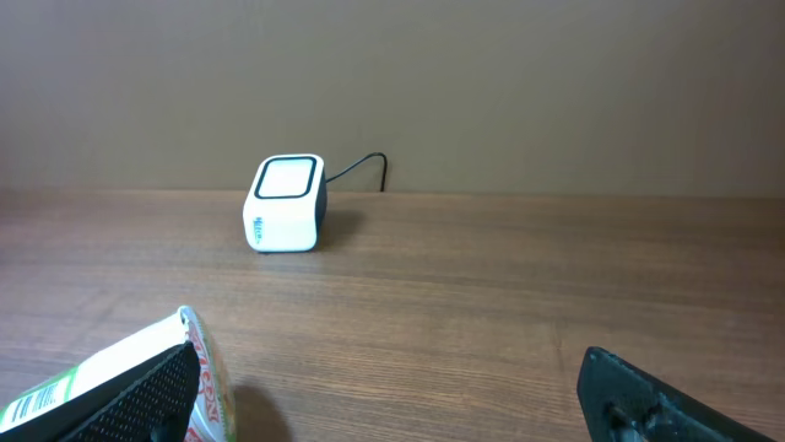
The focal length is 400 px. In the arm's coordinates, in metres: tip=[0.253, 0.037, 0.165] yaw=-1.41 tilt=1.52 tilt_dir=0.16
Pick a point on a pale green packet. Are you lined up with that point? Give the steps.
Pale green packet: pixel (211, 422)
Going straight down, the gripper lands: below the image
Gap right in the image: about -0.110 m
Gap up in the image: about 0.080 m
Image right, in the arm's axes = (cos(yaw), sin(yaw)) = (cos(-1.41), sin(-1.41)) = (0.160, -0.987)
Image up, in the arm's axes = (-sin(yaw), cos(yaw)) = (0.987, 0.160)
Move = gap right * image right + gap up * image up = -0.110 * (0.160, -0.987) + 0.080 * (0.987, 0.160) = (0.061, 0.121) m
New position = tip + move = (0.253, 0.037) + (0.061, 0.121) = (0.314, 0.158) m
Length of the move = sqrt(0.061^2 + 0.121^2) = 0.136 m
Lined up (within 0.02 m)? 0.136 >= 0.02, so no
